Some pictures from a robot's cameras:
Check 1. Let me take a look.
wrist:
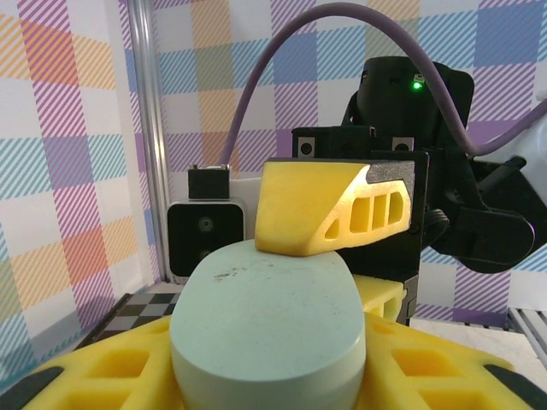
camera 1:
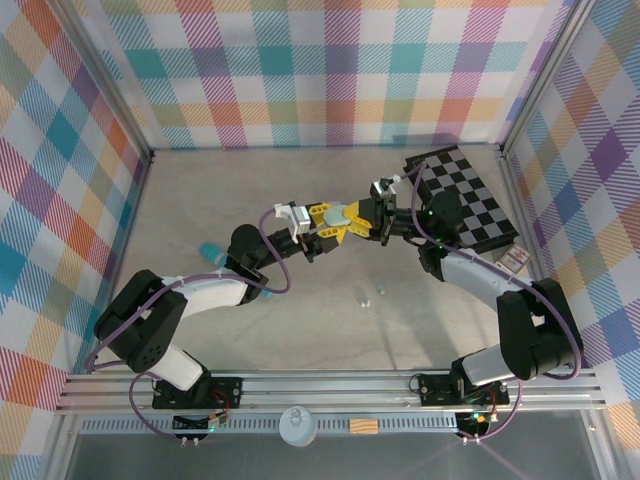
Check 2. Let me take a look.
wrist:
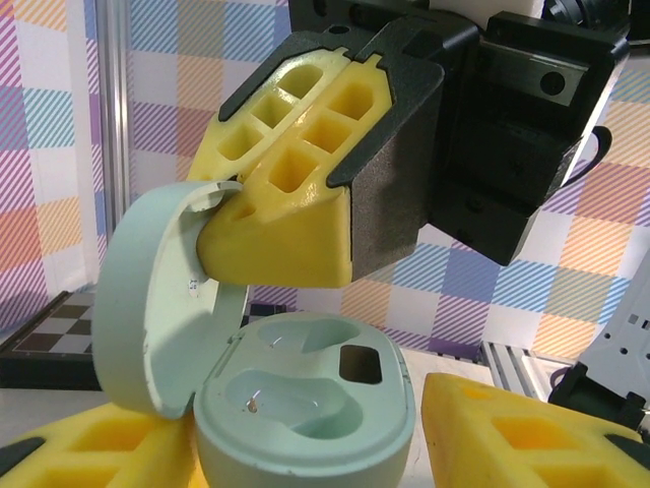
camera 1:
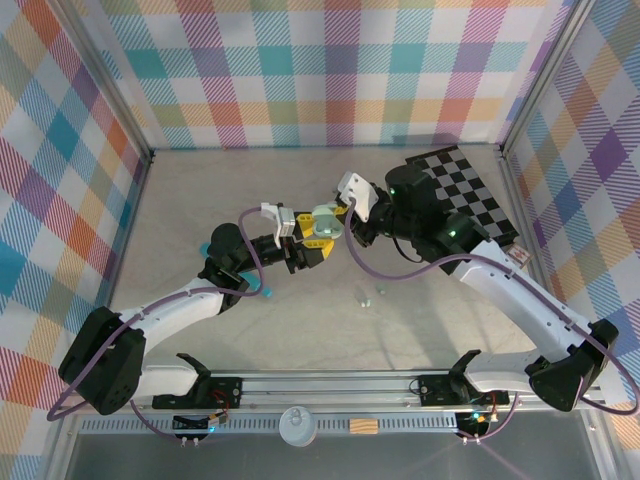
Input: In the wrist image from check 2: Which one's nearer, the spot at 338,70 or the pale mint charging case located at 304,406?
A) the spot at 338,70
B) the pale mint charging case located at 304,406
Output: B
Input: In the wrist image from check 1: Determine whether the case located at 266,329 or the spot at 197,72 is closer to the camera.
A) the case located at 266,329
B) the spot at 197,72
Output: A
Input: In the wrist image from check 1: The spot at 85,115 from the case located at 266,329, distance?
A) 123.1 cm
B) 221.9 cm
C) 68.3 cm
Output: C
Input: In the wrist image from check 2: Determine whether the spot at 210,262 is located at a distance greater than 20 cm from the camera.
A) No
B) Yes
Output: A
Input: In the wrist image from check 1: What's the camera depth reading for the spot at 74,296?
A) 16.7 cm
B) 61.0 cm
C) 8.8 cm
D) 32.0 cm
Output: B
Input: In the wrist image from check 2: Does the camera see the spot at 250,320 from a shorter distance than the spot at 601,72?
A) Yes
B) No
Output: B
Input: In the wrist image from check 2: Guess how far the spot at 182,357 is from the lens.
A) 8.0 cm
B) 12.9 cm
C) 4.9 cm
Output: A
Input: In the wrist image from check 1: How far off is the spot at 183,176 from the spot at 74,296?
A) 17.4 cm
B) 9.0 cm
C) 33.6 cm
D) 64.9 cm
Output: C
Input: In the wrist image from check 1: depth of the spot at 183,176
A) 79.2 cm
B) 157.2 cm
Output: A
